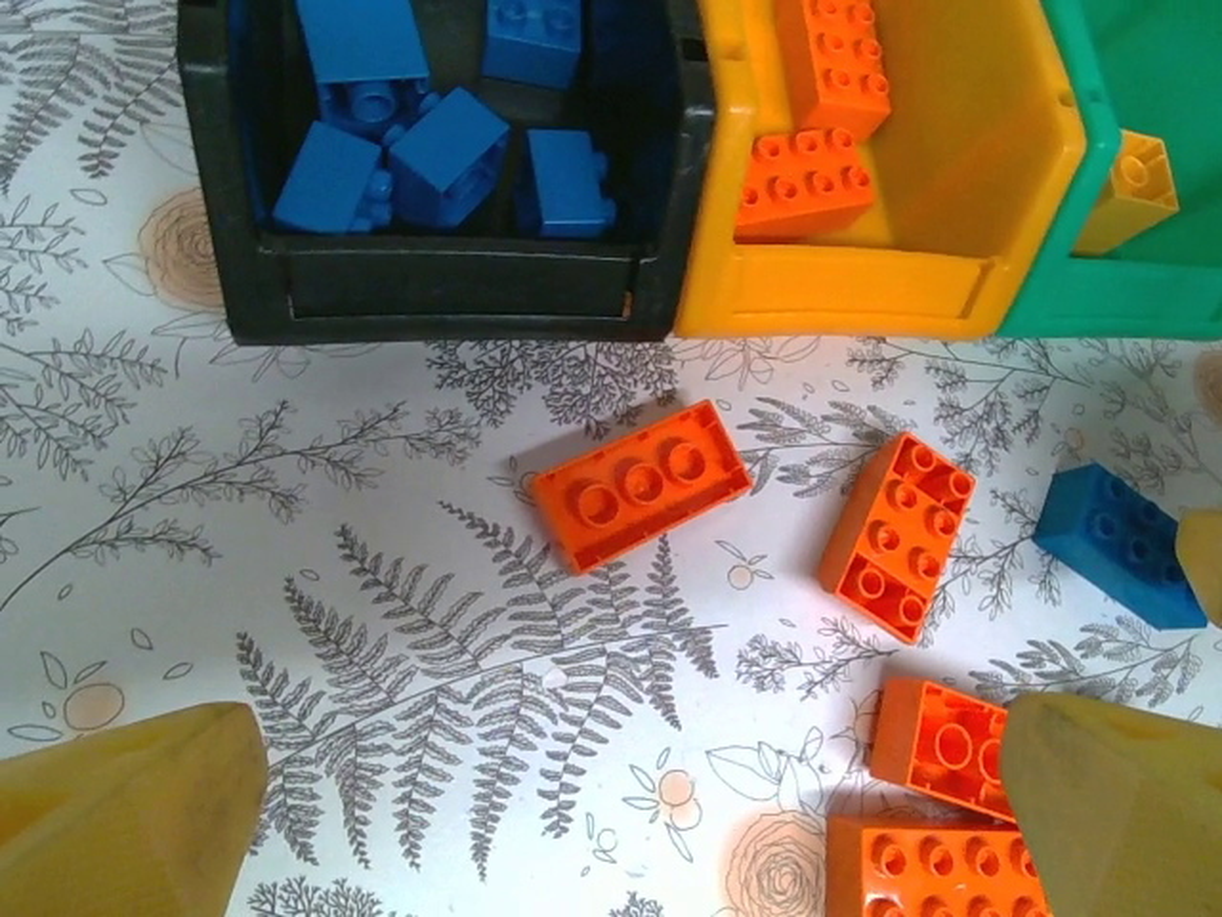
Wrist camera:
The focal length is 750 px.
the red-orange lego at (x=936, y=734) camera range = 22 cm
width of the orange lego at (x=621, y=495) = 3 cm
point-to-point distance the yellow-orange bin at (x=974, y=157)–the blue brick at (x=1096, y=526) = 14 cm
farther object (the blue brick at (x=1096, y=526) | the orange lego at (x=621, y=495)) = the blue brick
